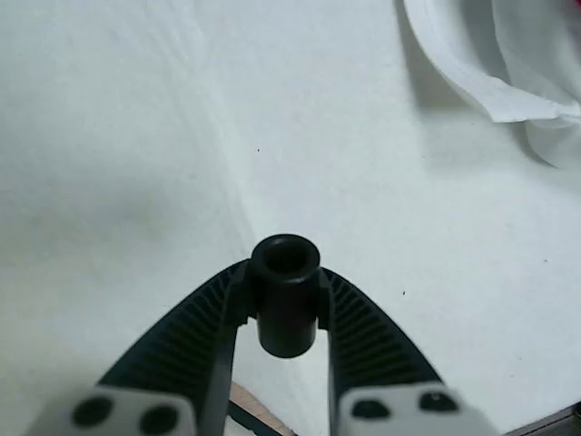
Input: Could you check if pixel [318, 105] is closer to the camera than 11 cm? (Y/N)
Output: N.
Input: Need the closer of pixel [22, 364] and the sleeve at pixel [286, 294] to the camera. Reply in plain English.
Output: Looking at pixel [22, 364] and the sleeve at pixel [286, 294], what sits nearer the lens is the sleeve at pixel [286, 294].
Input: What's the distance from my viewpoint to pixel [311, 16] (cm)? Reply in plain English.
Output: The distance between the lens and pixel [311, 16] is 20.0 cm.
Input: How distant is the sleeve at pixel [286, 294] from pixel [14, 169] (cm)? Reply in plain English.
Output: As the crow flies, pixel [14, 169] to the sleeve at pixel [286, 294] is 16.1 cm.
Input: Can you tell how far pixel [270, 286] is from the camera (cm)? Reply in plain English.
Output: Pixel [270, 286] lies at roughly 11.9 cm from the camera.
